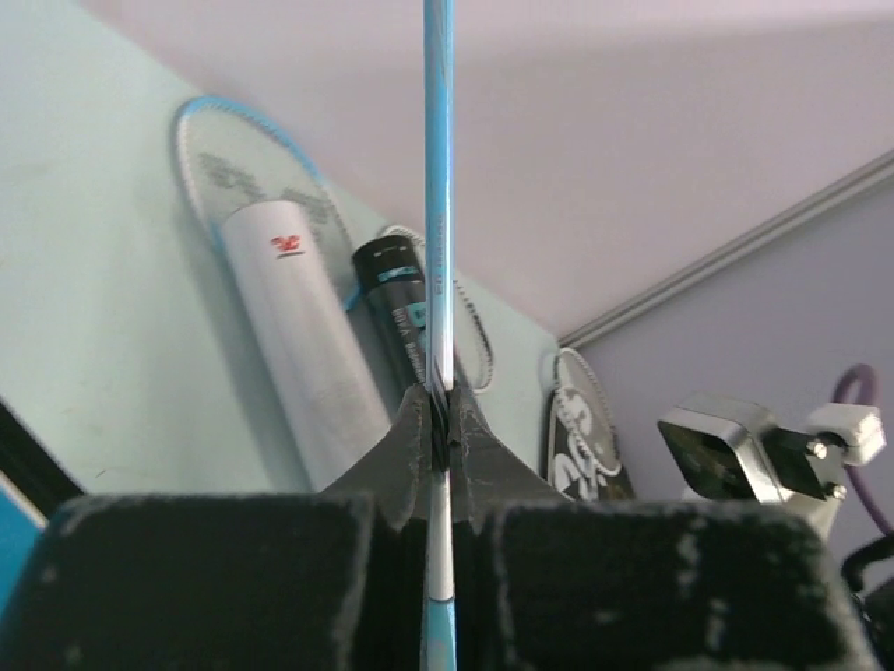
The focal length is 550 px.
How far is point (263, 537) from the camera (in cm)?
3.3
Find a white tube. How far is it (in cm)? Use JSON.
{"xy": [327, 390], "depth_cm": 36.6}
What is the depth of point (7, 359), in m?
0.274
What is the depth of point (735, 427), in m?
0.207
